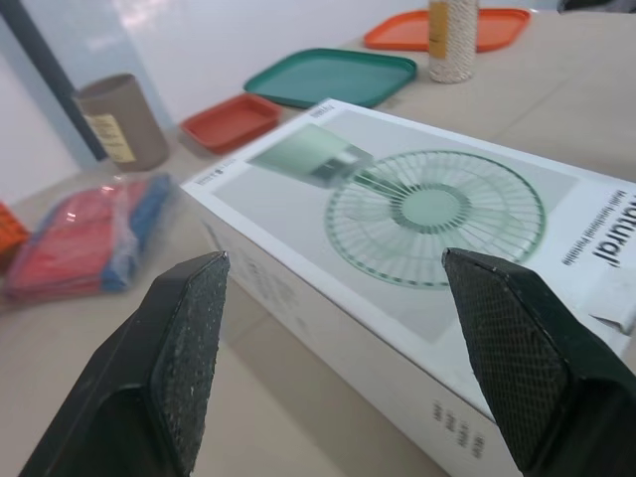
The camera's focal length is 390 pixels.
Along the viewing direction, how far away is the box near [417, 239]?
It's 18.8 centimetres away.

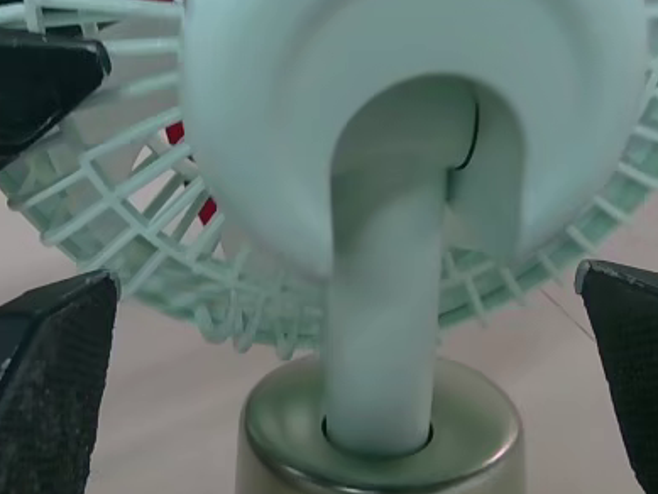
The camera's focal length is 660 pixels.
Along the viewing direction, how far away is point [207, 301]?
It's 12.4 centimetres away.

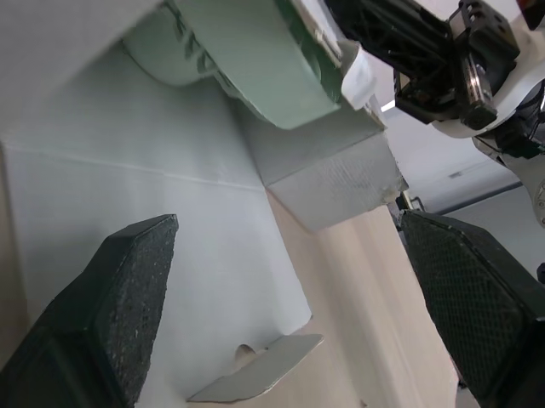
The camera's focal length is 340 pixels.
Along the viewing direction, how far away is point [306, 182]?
It's 26.6 centimetres away.

